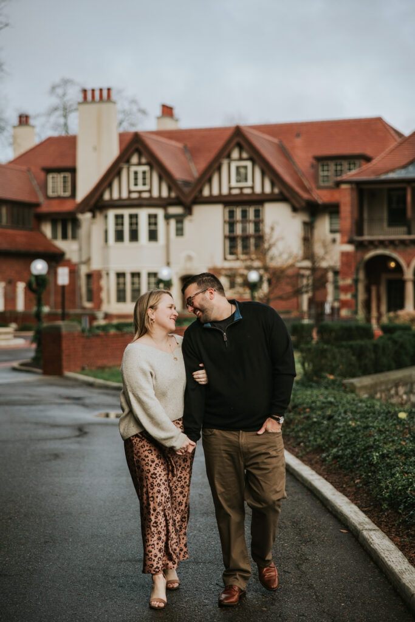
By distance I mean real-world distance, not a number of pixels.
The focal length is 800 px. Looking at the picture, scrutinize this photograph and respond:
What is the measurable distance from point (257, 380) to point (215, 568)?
1.43 m

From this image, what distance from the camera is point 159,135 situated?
1774 inches

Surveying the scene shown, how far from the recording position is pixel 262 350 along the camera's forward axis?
4695 millimetres

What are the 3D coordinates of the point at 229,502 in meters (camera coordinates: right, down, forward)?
(0.13, 1.14, 4.78)

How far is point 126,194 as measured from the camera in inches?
1529

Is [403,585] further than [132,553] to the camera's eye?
No

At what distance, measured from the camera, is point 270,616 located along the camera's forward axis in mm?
4402

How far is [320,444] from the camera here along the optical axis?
29.3 ft

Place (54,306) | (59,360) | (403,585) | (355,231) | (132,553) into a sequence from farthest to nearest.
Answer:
(54,306), (355,231), (59,360), (132,553), (403,585)

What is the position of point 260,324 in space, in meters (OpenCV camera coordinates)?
(0.32, 0.08, 4.72)

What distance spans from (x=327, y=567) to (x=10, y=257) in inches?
1483

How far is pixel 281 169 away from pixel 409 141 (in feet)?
20.1

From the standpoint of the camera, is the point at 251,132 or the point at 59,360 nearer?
the point at 59,360

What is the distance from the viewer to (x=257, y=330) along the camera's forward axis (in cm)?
470

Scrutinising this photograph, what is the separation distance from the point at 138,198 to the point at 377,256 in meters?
11.7

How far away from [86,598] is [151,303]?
5.76 feet

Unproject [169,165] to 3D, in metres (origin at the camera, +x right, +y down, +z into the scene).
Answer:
(-1.85, -7.02, 38.59)

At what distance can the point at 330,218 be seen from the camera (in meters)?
39.4

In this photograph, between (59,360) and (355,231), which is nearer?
(59,360)

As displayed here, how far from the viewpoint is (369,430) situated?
8.33 metres

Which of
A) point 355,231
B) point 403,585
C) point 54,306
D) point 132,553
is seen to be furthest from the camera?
point 54,306

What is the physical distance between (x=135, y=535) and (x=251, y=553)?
43.7 inches

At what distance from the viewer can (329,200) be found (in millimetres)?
38750
